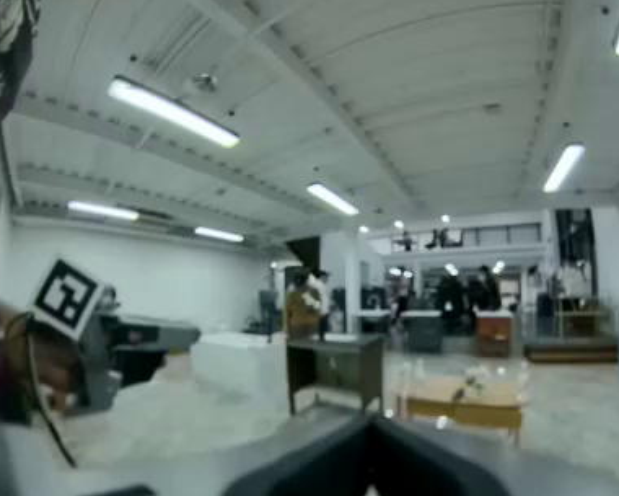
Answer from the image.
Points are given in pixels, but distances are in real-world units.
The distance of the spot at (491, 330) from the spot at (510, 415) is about 289.4 cm.
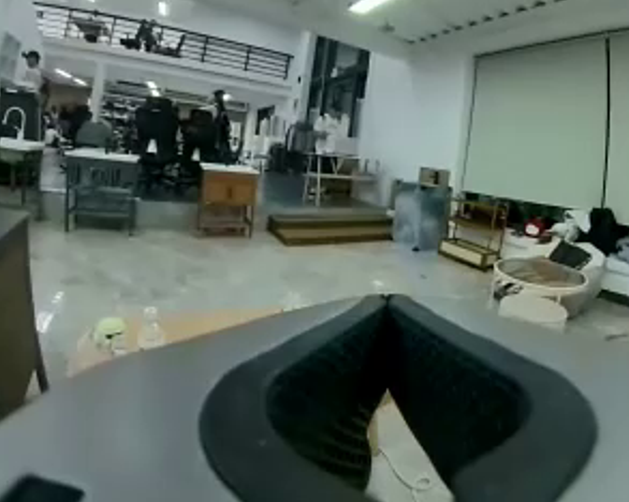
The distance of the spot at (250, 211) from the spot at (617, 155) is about 392.5 cm.
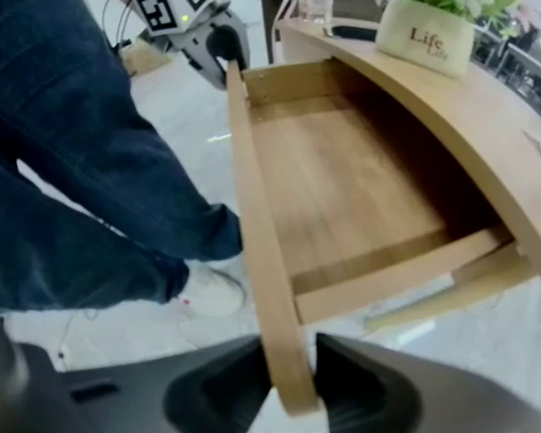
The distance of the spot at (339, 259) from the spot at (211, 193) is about 65.1 cm.
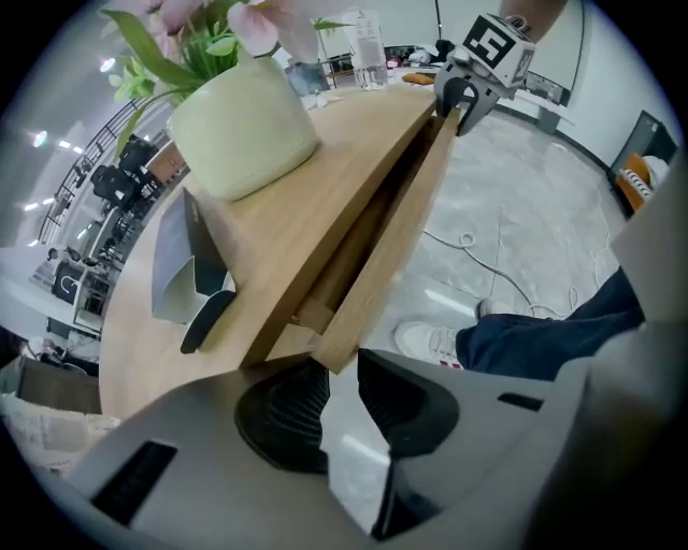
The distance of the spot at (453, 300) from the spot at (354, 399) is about 43.3 cm.
